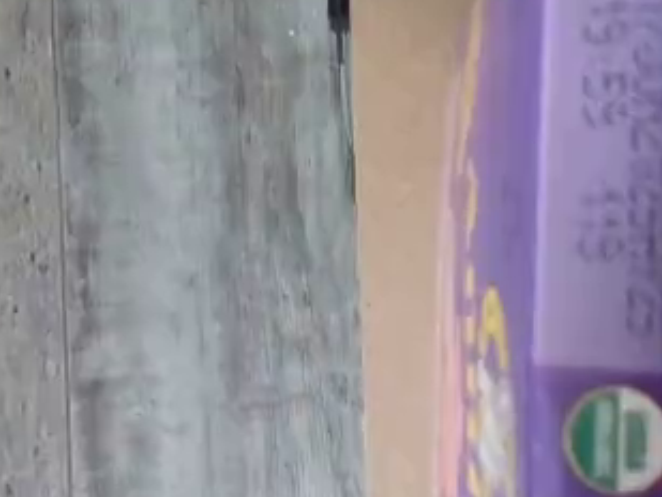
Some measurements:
pixel (24,457)-pixel (487,131) closer to camera	pixel (487,131)
pixel (461,468) distance from lens	19 centimetres
depth reading for pixel (108,106)	39 centimetres
